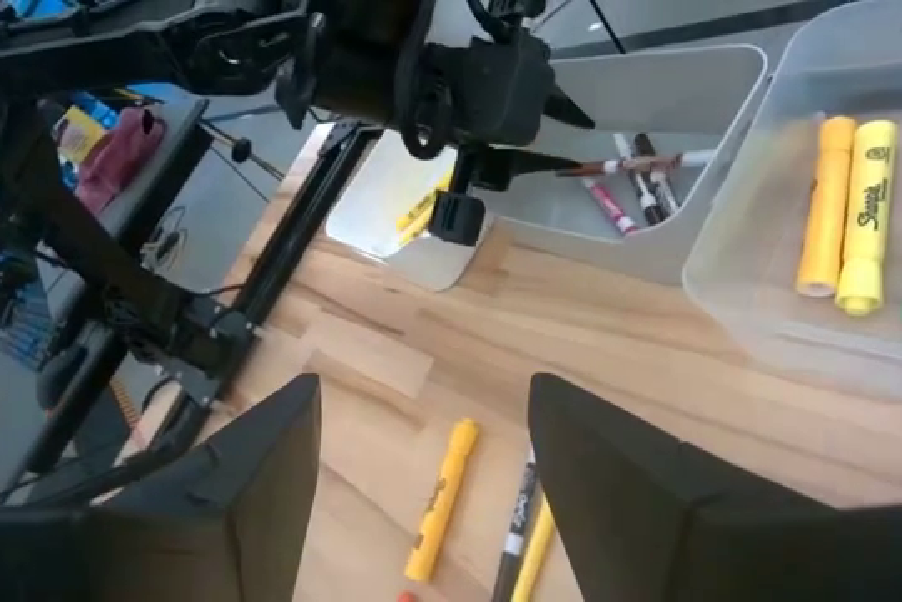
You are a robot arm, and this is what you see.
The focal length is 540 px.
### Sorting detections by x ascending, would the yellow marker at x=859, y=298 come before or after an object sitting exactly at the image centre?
After

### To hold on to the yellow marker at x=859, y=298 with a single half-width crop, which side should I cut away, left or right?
Left

